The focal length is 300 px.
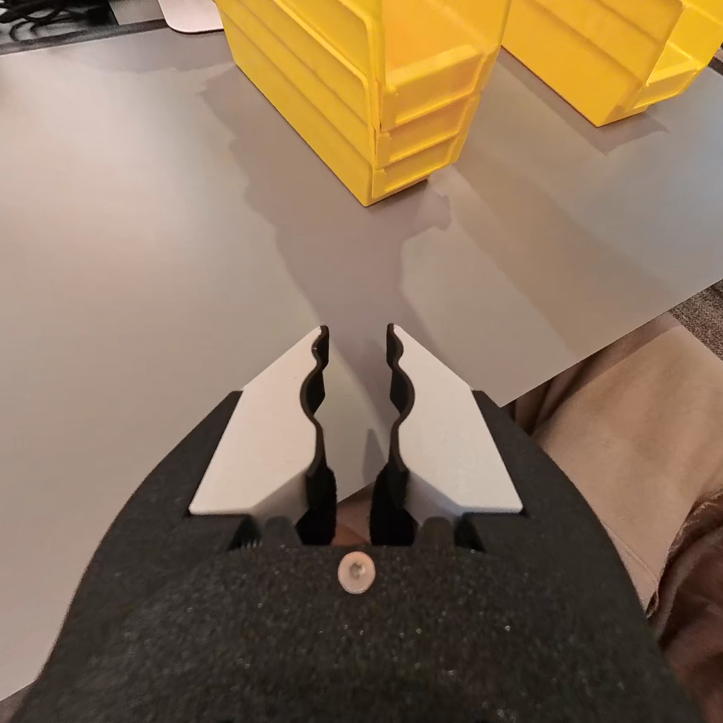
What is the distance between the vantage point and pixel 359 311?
24.3 cm

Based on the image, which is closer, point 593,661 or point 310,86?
point 593,661

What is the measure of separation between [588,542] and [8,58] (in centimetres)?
62.9

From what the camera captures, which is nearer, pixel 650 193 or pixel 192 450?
pixel 192 450

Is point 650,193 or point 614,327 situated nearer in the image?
point 614,327

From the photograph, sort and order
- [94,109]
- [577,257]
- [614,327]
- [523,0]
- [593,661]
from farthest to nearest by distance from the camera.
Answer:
[523,0] → [94,109] → [577,257] → [614,327] → [593,661]

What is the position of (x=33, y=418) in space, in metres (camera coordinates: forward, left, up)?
(0.197, 0.213, -0.037)

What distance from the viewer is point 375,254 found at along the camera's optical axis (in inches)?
10.43

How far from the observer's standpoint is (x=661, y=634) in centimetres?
20.4

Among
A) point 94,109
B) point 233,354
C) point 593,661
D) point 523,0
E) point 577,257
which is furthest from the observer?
point 523,0

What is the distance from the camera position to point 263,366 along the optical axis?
0.221m

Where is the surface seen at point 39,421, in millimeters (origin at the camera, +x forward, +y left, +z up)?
(197, 209, -39)

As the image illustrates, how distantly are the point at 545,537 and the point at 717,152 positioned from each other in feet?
1.783

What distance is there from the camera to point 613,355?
28.9 centimetres

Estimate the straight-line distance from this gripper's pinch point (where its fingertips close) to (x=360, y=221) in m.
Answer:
0.169

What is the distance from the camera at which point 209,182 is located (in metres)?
0.284

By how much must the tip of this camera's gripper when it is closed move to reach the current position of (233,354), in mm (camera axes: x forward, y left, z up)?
(70, 94, -9)

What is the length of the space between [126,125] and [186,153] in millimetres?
75

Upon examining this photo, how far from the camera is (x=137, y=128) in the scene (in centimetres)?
30.5

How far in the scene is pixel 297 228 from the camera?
0.270 meters

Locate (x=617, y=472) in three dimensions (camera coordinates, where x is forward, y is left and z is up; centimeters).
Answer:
(24.8, -20.9, -9.1)

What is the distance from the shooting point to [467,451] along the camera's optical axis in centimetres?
7.6

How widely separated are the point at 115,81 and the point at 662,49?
1.789 feet

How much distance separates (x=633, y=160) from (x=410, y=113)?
0.297m

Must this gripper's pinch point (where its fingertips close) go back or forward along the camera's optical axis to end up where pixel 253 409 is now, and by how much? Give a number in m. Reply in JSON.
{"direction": "back", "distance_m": 0.065}

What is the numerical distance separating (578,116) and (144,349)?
1.703ft

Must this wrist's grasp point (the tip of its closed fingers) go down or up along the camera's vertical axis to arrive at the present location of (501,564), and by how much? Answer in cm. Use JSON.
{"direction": "down", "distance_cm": 4.8}
